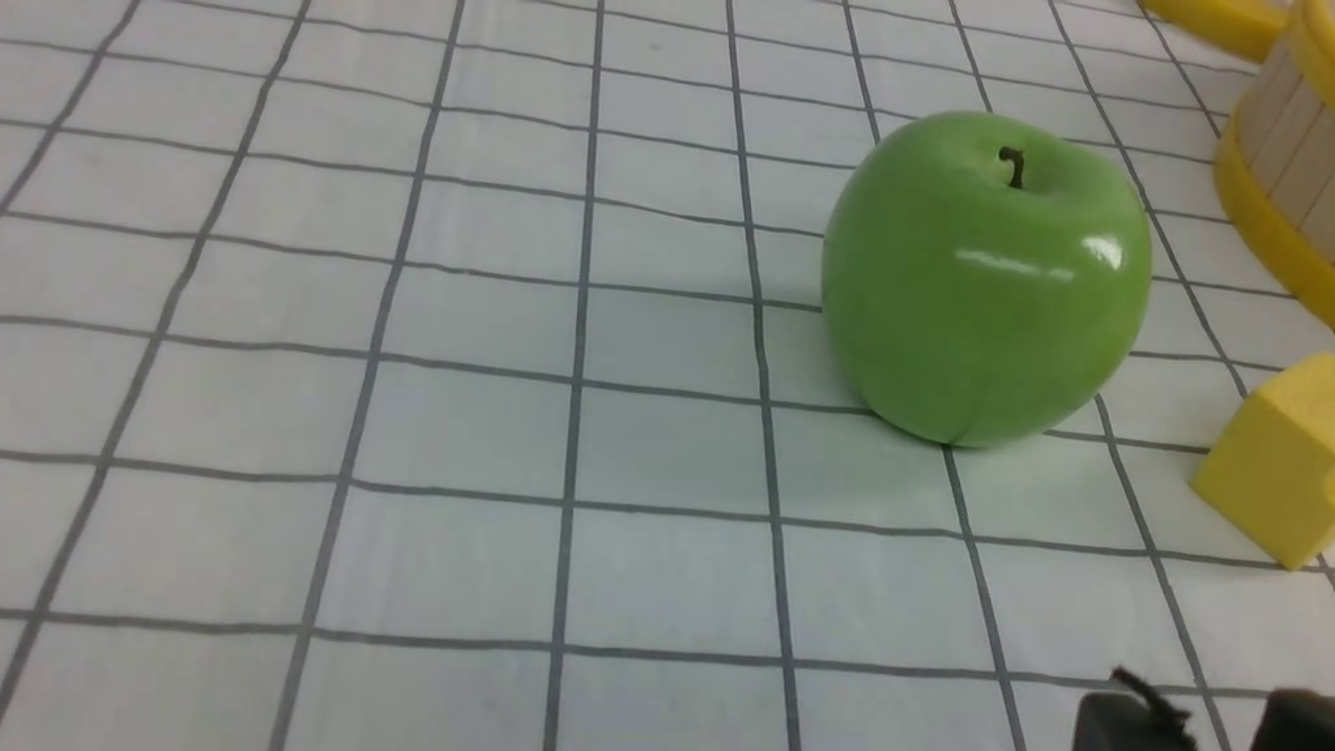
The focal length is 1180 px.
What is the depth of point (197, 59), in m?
0.344
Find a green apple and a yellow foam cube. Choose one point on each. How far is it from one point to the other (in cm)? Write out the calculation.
Green apple: at (986, 252), depth: about 25.4 cm
Yellow foam cube: at (1318, 446), depth: about 27.8 cm
Offset in the image plane: about 9.2 cm
Depth offset = 27.8 - 25.4 = 2.4 cm
Total distance = sqrt(offset in the image plane^2 + depth offset^2) = sqrt(9.2^2 + 2.4^2) = 9.5 cm
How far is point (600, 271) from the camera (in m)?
0.317
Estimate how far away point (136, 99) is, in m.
0.326
